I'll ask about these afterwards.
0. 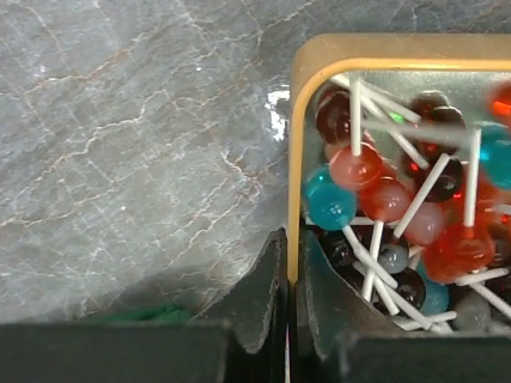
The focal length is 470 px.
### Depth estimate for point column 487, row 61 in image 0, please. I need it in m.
around 0.106 meters

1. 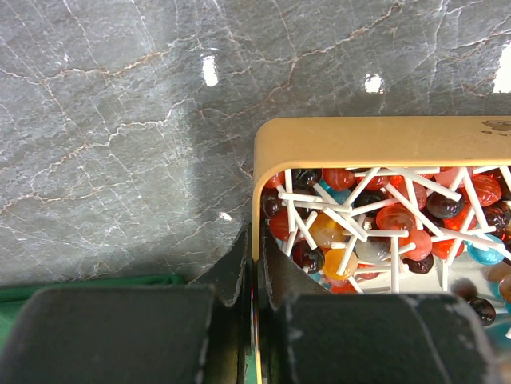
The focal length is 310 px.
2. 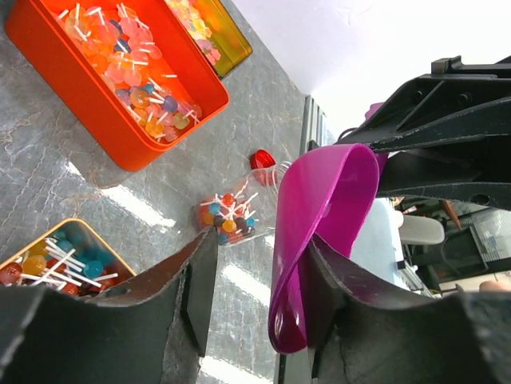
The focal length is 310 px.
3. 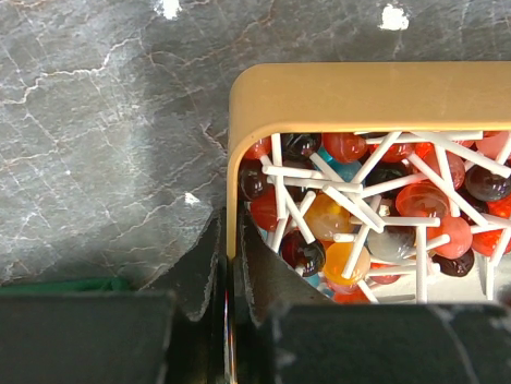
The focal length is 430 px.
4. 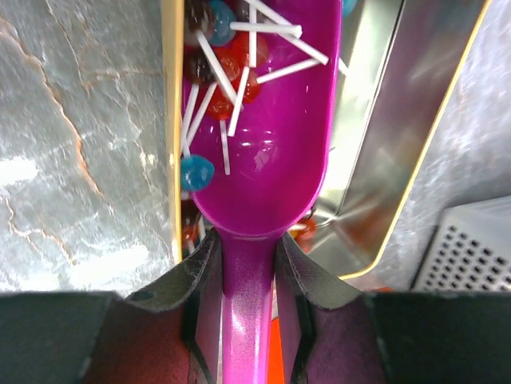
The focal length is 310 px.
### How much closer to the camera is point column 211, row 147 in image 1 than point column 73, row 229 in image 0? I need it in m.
0.073 meters

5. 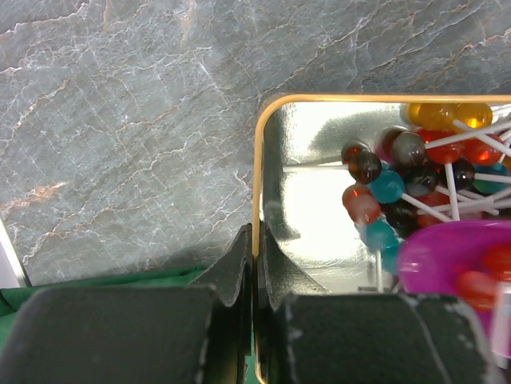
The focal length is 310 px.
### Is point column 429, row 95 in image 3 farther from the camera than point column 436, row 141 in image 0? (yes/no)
no

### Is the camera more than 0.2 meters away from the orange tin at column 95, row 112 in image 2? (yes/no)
yes

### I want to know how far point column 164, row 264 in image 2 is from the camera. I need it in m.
around 0.096 meters

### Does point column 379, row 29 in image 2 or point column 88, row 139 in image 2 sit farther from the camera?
point column 379, row 29 in image 2

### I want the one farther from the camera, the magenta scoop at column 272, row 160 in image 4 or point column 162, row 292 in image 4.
the magenta scoop at column 272, row 160 in image 4

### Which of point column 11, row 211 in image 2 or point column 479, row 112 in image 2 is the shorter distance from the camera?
point column 479, row 112 in image 2

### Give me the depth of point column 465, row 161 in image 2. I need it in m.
around 0.195 meters

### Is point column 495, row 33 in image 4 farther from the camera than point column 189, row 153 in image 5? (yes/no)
yes

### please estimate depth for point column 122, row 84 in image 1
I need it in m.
around 0.122 meters

